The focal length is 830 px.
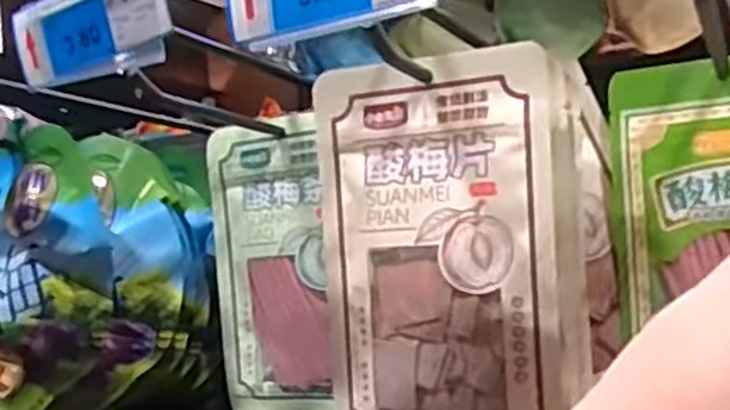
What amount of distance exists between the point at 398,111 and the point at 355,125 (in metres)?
0.023

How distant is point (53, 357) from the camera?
481 mm

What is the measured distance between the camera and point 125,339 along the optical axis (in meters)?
0.512

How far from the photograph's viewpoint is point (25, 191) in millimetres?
497

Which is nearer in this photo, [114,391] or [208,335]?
[114,391]

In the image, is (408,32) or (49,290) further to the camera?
(408,32)

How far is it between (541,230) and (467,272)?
0.125 feet

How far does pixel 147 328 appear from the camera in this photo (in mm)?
511

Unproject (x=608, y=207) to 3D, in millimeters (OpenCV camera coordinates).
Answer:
(128, 2, 451)

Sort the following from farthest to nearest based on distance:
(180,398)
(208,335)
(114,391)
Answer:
(180,398) → (208,335) → (114,391)

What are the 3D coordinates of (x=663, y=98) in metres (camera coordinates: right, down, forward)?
(0.154, -0.054, 0.448)

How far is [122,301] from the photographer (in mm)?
507

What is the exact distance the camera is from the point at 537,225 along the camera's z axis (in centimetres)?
38.0

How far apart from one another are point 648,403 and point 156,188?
40.2cm

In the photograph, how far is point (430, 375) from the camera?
15.54 inches

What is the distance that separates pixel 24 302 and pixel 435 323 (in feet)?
0.796

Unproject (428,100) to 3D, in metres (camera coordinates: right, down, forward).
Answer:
(0.029, -0.049, 0.400)

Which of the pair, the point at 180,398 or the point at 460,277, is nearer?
the point at 460,277

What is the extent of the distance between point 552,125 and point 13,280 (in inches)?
12.26

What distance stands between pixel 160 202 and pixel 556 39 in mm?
279

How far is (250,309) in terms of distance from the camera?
1.755ft

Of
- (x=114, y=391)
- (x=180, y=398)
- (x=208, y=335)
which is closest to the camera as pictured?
(x=114, y=391)

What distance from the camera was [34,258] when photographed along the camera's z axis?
1.540ft
